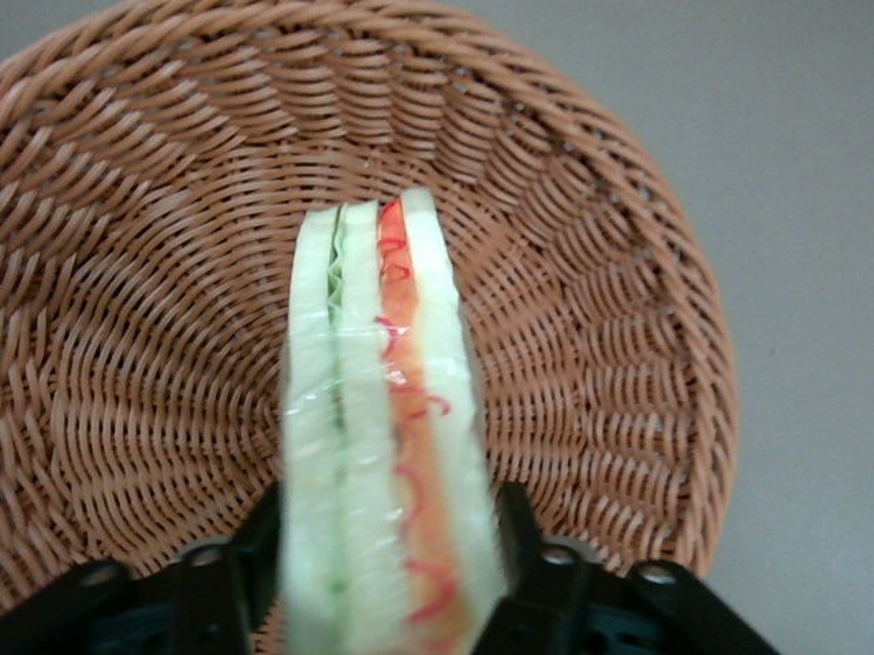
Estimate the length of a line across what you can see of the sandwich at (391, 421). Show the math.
True size ≈ 5.4 cm
Edges: (282, 421), (481, 421)
Size in pixels = 481 − 282 = 199 px
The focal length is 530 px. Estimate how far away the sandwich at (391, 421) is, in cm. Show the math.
Distance = focal length × true size / size in pixels = 530 × 5.4 / 199 = 14.4 cm
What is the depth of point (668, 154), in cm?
23.1
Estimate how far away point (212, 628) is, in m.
0.085
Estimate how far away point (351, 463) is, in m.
0.137
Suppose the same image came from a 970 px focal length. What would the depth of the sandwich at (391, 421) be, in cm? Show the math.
Distance = focal length × true size / size in pixels = 970 × 5.4 / 199 = 26.3 cm
